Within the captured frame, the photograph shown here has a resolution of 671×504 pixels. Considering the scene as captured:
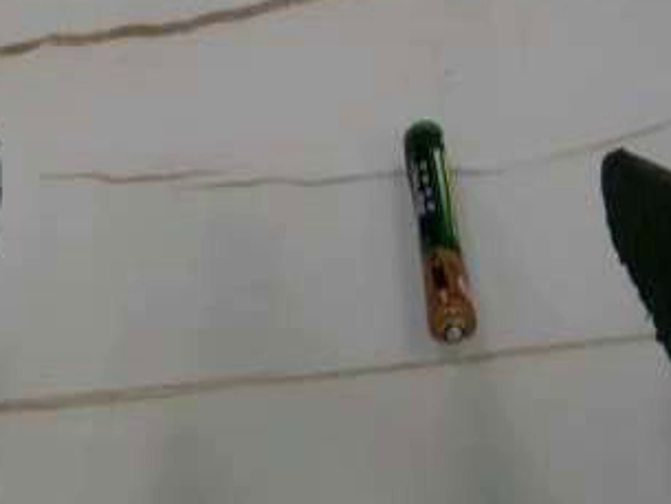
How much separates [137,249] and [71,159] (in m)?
0.031

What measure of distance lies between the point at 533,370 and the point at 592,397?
0.037 ft

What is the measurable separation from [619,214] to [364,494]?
6.0 centimetres

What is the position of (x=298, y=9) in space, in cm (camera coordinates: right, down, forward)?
(-1.2, -5.4, 20.7)

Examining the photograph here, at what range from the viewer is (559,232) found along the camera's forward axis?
171 millimetres

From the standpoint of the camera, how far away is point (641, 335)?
159 millimetres

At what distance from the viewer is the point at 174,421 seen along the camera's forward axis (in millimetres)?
148

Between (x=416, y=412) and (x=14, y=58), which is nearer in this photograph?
(x=416, y=412)

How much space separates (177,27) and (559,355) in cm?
12.3

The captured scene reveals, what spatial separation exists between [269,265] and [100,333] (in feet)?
0.133

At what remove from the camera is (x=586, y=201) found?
0.175 metres

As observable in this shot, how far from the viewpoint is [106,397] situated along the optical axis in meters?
0.150

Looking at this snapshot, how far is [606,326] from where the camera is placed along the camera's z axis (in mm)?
159

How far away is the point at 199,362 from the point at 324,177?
4.8cm

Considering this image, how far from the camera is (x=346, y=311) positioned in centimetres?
16.1

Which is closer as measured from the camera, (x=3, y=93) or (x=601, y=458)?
(x=601, y=458)

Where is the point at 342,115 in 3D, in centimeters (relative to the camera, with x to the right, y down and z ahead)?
(0.1, -2.7, 18.8)

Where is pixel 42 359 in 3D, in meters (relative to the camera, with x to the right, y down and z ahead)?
(-0.066, 0.018, 0.154)

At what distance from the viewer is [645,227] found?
0.115 m

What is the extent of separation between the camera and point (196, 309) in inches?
6.32
